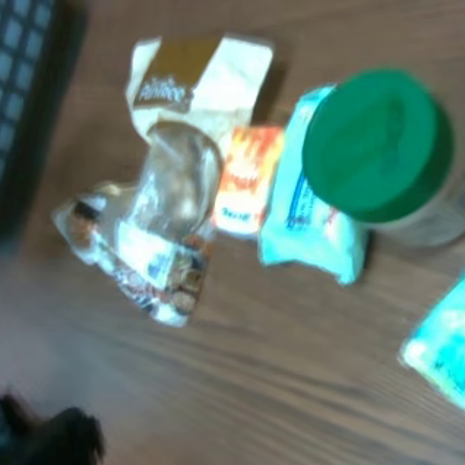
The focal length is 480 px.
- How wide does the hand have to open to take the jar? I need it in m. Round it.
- 0.06 m
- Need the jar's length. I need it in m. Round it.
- 0.09 m
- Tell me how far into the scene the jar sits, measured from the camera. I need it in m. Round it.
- 0.20 m
